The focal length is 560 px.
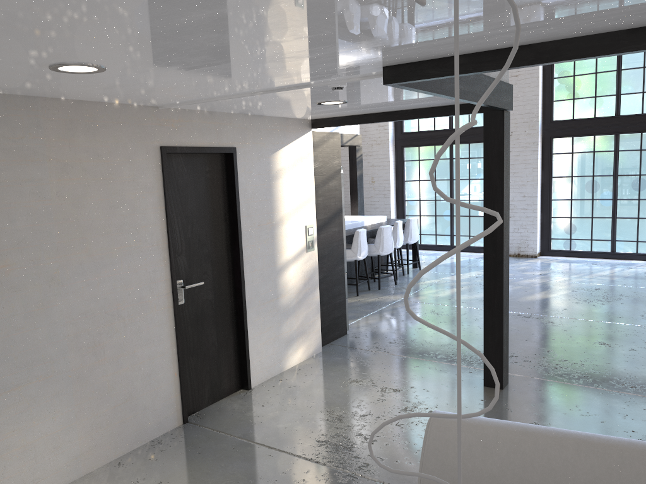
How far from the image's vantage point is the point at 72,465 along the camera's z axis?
3.40 meters

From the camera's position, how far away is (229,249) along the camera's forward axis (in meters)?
4.54

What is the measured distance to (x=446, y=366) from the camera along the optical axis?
5.06 m

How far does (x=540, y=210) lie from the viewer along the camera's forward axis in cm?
1052

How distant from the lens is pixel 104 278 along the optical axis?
3.52 meters

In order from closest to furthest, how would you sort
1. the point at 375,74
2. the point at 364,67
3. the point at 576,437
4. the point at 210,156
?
the point at 576,437
the point at 364,67
the point at 375,74
the point at 210,156

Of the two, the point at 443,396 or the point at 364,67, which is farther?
the point at 443,396

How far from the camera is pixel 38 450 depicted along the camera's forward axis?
322 cm

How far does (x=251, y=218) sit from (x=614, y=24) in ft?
10.4

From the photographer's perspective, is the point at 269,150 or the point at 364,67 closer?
the point at 364,67

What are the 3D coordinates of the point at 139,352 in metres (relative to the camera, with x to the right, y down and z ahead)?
(-1.24, 0.69, 3.77)

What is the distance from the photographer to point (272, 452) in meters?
3.65

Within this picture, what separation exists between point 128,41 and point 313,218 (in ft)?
11.6

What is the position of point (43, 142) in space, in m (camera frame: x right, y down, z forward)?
(-1.58, -0.61, 3.15)

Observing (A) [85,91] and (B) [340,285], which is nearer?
(A) [85,91]

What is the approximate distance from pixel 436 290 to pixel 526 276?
1689mm

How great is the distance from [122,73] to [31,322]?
60.6 inches

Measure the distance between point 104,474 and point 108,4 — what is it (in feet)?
9.65

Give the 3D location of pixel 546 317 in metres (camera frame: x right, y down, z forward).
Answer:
(2.59, 0.78, 6.50)

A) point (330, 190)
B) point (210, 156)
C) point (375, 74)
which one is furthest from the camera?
point (330, 190)

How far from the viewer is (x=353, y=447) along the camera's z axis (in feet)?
12.1

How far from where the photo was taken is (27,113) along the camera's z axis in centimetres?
307

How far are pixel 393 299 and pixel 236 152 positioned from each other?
12.8 feet
